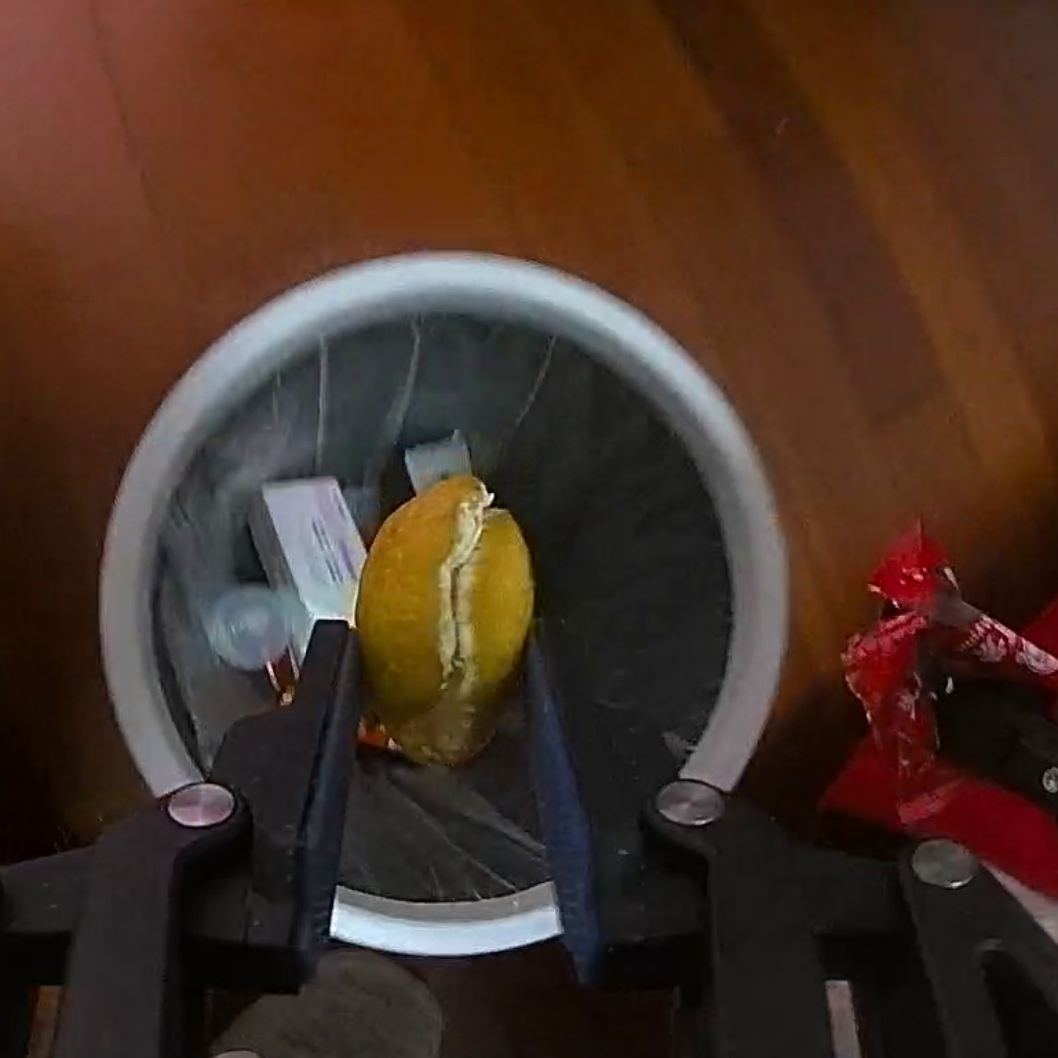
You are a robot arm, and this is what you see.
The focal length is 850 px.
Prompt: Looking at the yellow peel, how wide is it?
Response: ~24 millimeters.

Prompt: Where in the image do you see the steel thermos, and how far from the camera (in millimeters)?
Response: No steel thermos in this image.

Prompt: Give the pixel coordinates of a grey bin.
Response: (744, 575)

